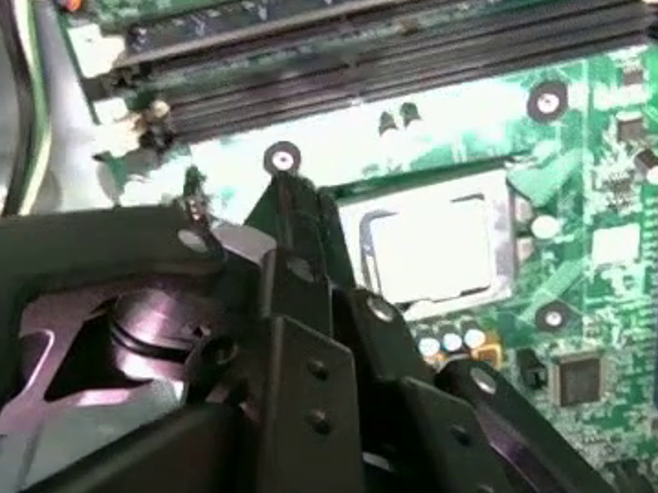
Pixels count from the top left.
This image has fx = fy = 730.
Input: Depth ordering question: the pale square at pixel (438, 250) in front of pixel (523, 411) relative to the camera?
a. No b. Yes
Output: a
Input: How much distance separates the camera from pixel (286, 396)?
a. 8.5 centimetres b. 14.2 centimetres
Output: a
Input: Okay, how far behind pixel (310, 321) does pixel (101, 127) sit?
a. 11.5 centimetres b. 7.3 centimetres c. 18.0 centimetres
Output: b
Input: In terms of distance to the camera, which is greater: pixel (596, 319) or pixel (624, 76)?
a. pixel (624, 76) b. pixel (596, 319)
Output: b
Input: please estimate depth for pixel (600, 433)
a. 14.2 centimetres b. 27.6 centimetres
Output: b
